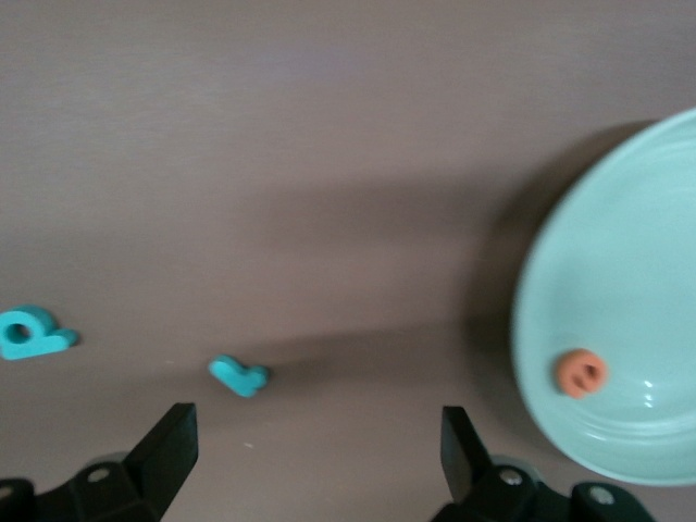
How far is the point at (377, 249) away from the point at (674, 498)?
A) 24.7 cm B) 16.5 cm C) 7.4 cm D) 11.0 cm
A
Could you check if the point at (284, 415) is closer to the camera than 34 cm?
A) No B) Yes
B
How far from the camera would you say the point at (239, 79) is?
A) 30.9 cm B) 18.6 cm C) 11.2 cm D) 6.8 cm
B
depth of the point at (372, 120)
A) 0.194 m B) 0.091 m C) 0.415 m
A
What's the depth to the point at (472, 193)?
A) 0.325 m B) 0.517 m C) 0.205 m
C
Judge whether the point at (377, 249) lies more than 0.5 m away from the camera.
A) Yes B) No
B
